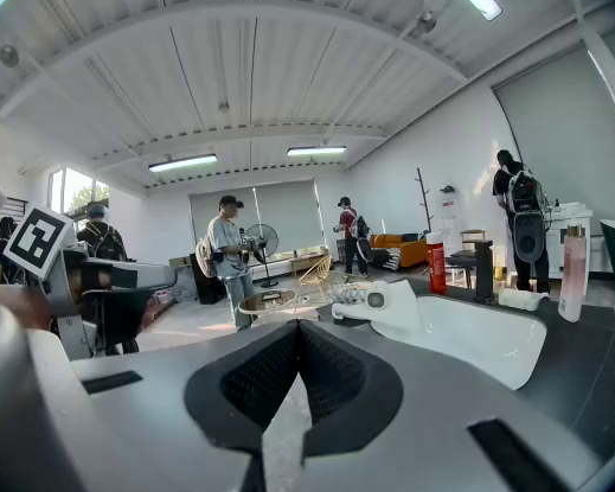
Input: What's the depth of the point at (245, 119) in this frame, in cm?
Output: about 228.1 centimetres
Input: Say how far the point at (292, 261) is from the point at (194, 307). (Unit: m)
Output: about 2.456 metres
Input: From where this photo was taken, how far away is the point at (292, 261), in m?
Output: about 4.517 metres
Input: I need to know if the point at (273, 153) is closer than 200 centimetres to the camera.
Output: no
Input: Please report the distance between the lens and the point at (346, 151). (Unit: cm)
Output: about 417.9 centimetres
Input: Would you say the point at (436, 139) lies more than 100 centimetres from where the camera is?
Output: yes
